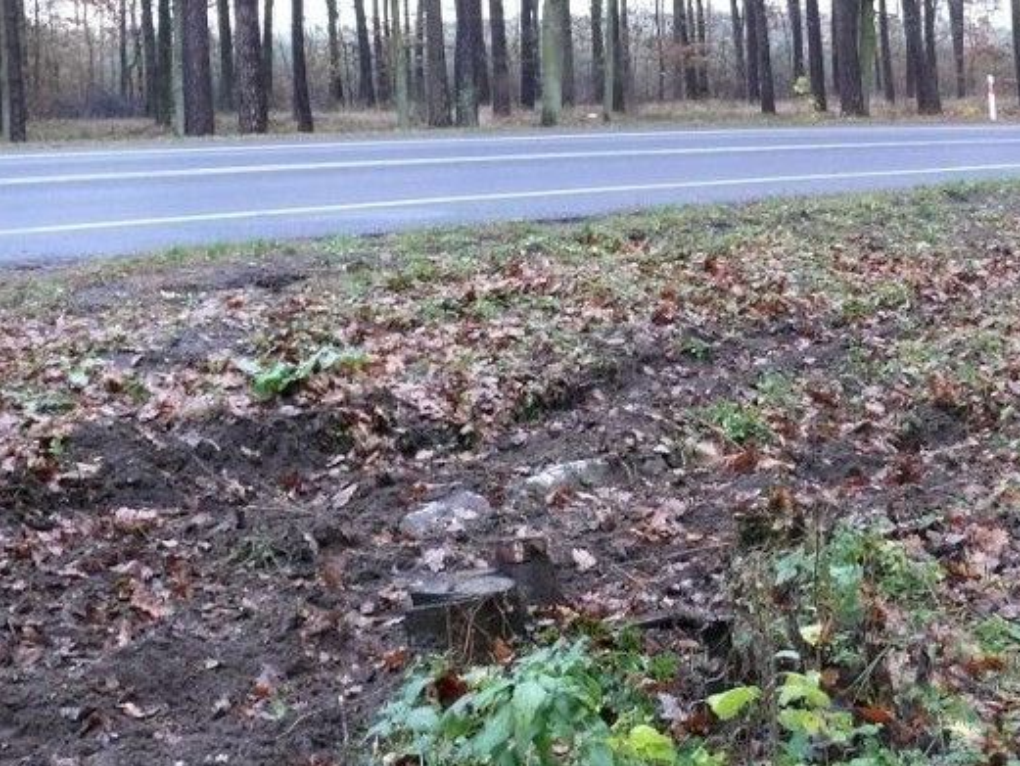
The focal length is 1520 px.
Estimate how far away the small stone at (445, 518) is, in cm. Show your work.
Edges: (403, 533), (487, 499)
Actual span ≈ 36.6 cm
Span in pixels = sqrt((487 - 403)^2 + (533 - 499)^2) = 91 px
Depth = focal length * actual span / span in pixels = 1520 * 36.6 / 91 = 611.3 cm
